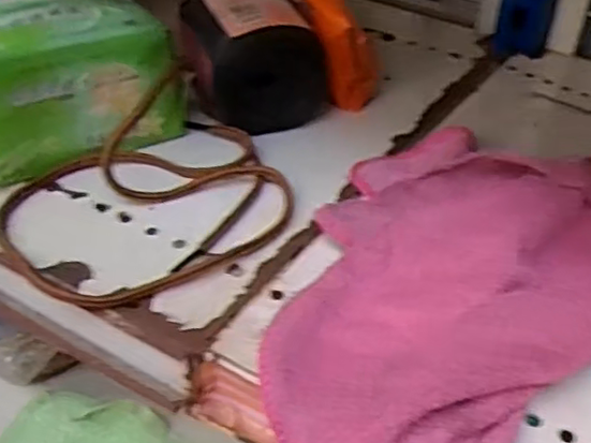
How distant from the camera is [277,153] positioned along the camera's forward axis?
0.384 meters

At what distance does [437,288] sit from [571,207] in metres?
0.084

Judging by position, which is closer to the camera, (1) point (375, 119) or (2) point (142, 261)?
(2) point (142, 261)

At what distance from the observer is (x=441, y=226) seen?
29.6 cm

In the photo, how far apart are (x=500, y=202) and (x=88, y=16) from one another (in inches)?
8.53

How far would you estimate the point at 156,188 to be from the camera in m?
0.343

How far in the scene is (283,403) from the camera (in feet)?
0.818

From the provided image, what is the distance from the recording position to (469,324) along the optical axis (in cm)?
26.2

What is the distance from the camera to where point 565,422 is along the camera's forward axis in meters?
0.245

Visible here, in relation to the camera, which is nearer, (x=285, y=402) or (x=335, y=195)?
(x=285, y=402)

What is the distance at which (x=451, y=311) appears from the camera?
26.8cm

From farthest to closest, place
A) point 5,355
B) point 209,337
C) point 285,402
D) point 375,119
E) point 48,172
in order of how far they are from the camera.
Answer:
point 5,355
point 375,119
point 48,172
point 209,337
point 285,402

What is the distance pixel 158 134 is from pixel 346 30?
0.113 metres

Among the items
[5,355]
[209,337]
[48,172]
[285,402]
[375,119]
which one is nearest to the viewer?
[285,402]

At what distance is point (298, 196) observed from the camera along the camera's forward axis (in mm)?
351

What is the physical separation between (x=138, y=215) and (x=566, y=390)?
0.205 m

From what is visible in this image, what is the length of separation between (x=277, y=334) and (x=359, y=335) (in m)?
0.031

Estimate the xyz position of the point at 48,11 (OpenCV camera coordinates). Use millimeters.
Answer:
(-121, -102, 363)

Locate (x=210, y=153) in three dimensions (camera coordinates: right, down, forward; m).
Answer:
(-0.056, -0.044, 0.483)

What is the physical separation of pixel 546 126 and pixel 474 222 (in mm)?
157

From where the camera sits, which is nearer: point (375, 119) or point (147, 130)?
point (147, 130)

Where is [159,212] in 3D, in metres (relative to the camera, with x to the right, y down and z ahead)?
(-0.065, -0.003, 0.341)

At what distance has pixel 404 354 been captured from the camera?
0.258 m
